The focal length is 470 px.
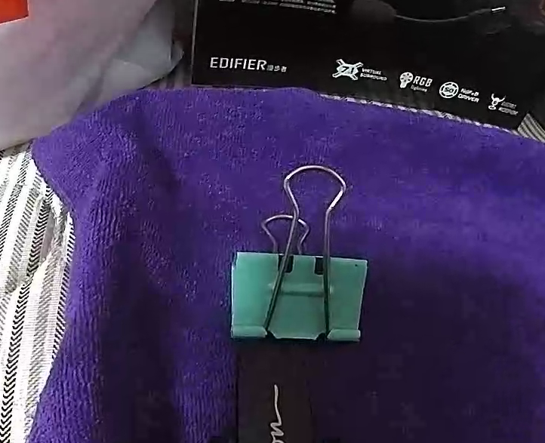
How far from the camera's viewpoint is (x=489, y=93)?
0.839 feet

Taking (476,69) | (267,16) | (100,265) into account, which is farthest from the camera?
(476,69)

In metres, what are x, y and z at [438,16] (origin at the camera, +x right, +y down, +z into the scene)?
(0.084, -0.112, 0.217)

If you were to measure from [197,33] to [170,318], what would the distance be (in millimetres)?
147

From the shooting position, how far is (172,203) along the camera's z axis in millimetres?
158

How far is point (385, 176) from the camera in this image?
189 mm

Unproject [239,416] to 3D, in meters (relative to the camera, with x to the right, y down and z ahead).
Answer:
(-0.009, 0.051, 0.114)

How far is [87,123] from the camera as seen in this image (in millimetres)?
154

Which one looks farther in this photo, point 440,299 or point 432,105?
point 432,105

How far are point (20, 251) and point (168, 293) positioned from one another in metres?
0.067

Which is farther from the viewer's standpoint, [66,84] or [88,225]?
[66,84]

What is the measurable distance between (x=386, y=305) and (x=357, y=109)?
7.8 centimetres

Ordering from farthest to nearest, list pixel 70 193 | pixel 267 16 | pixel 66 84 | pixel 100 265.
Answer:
1. pixel 267 16
2. pixel 66 84
3. pixel 70 193
4. pixel 100 265

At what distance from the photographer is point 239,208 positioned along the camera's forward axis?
0.563ft

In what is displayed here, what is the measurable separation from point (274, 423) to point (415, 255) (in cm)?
9.4

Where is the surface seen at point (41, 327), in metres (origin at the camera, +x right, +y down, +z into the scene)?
(-0.078, 0.032, 0.139)

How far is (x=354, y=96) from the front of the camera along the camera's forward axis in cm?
25.5

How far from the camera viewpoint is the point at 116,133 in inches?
5.89

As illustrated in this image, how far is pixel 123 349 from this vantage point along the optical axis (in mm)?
111

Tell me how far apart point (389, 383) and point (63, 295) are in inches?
4.50

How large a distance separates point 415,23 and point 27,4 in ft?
0.590

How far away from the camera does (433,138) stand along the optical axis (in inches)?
7.40

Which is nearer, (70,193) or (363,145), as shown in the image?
(70,193)
